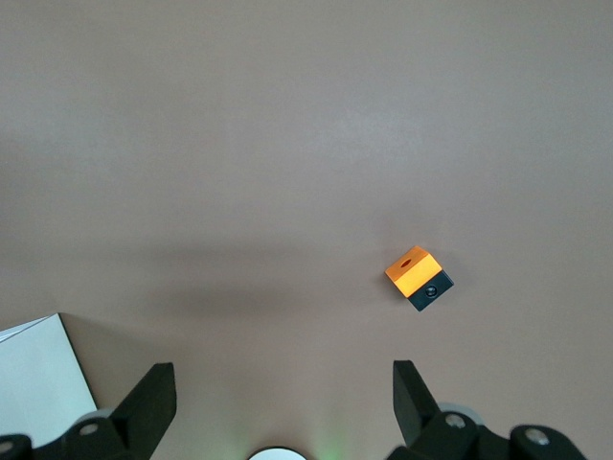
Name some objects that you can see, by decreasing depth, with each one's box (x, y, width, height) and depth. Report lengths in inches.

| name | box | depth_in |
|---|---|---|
| white box | [0, 314, 97, 134] | 22.8 |
| orange and black block | [385, 246, 68, 65] | 22.6 |

